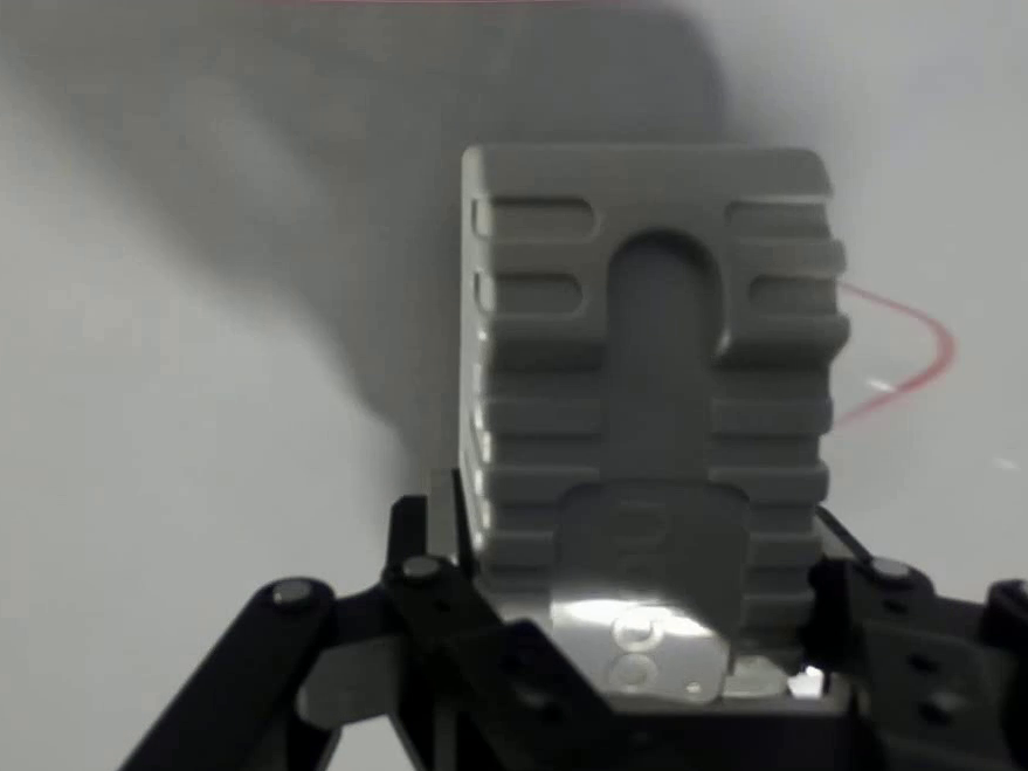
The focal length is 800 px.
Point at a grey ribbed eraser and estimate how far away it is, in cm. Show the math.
Pixel: (654, 329)
Edges: (652, 596), (656, 145)
Span in the image = √((656 − 652)² + (596 − 145)²) = 451 px
True span ≈ 7.0 cm
Depth = focal length × true span ÷ span in the image = 800 × 7.0 ÷ 451 = 12.4 cm
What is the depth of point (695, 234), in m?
0.12
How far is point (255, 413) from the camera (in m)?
0.19
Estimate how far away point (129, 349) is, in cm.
18.4
